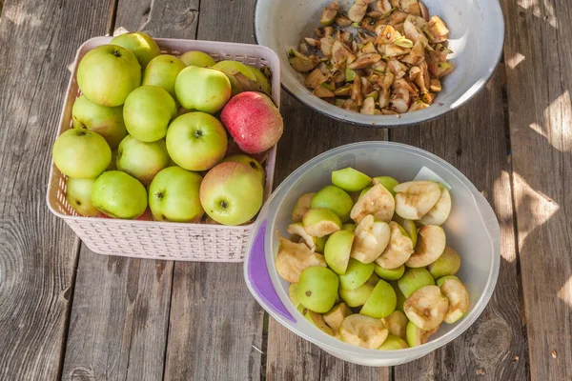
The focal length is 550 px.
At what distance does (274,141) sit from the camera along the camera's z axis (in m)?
0.96

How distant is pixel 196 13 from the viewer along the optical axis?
1.40 meters

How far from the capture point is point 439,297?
0.96 m

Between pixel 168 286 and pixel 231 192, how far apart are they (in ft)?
1.18

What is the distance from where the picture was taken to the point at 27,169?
122 cm

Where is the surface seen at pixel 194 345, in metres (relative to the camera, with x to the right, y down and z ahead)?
(-0.18, 0.31, 1.10)

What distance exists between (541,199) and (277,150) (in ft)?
2.03

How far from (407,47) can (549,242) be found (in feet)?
1.76

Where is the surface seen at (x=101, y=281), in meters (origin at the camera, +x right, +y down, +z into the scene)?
(-0.38, 0.19, 1.14)

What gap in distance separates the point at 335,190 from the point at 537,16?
837 millimetres

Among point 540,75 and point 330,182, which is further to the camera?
point 540,75

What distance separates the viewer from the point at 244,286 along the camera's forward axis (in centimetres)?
114

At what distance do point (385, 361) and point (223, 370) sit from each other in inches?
12.8

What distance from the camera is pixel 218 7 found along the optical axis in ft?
4.61

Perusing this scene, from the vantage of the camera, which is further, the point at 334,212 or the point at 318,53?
the point at 318,53

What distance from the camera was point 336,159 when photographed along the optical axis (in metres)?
1.09

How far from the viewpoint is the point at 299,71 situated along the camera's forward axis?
1.26 metres

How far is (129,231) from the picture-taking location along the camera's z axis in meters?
0.98

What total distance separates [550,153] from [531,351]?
47cm

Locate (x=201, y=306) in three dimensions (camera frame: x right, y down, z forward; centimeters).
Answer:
(-17, 24, 113)

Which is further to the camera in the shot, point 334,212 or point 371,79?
point 371,79
